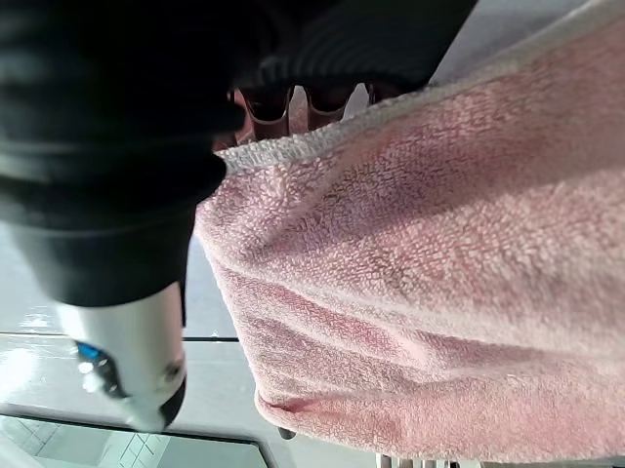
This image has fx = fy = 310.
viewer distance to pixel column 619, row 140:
3.5 inches
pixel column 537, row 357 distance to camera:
5.7 inches
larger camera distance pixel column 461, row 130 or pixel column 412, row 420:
Pixel column 412, row 420
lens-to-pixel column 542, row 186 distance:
3.9 inches
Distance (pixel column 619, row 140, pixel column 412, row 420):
6.8 inches
